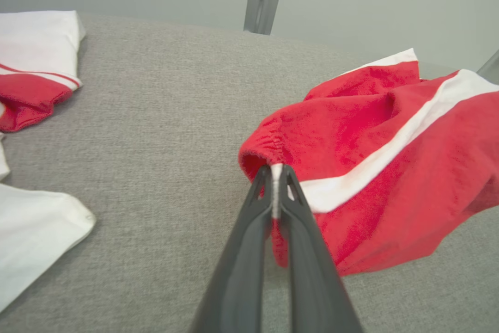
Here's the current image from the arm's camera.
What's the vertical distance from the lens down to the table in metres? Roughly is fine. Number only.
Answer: 0.15
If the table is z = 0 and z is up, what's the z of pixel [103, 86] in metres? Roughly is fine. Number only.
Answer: 0.00
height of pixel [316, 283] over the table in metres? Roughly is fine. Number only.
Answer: 0.09
